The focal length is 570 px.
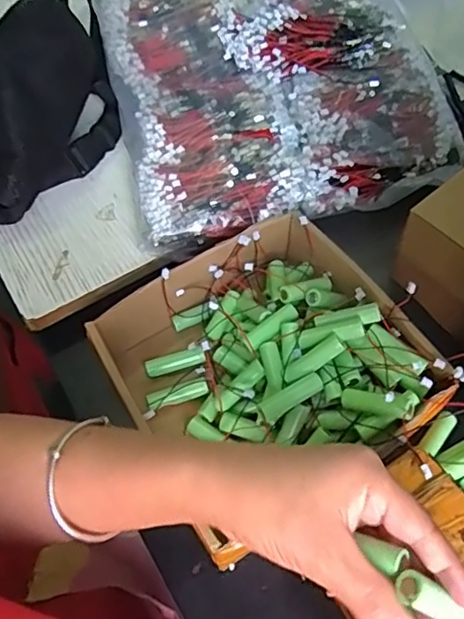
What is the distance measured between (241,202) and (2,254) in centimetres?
21.9

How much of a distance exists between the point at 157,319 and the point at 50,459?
0.627 ft

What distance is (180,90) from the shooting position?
1.795 ft

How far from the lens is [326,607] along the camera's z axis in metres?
0.391

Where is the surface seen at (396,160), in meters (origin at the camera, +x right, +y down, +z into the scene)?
(0.156, -0.141, 0.530)

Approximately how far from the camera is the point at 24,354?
70.6 centimetres

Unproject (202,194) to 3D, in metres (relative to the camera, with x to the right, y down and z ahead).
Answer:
(-0.026, -0.100, 0.491)

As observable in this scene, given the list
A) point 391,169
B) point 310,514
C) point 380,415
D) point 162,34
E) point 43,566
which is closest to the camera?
point 310,514

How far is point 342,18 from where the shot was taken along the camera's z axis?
580 millimetres

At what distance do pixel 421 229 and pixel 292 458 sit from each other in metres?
0.238

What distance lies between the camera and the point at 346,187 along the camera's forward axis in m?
0.511

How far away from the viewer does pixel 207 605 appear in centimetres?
40.1

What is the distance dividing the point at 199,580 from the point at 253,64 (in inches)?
17.53

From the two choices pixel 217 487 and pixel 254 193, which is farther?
pixel 254 193

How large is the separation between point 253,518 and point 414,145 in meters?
0.409

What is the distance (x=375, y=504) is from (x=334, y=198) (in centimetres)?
31.1

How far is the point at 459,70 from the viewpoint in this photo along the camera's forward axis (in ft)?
2.035

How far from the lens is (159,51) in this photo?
1.925 feet

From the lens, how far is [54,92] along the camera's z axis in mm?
554

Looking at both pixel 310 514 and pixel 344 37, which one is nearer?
pixel 310 514

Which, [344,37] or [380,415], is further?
[344,37]

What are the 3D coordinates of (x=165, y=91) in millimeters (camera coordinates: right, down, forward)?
(-64, -212, 549)

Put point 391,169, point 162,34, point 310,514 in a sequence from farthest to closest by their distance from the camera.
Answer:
point 162,34 > point 391,169 > point 310,514
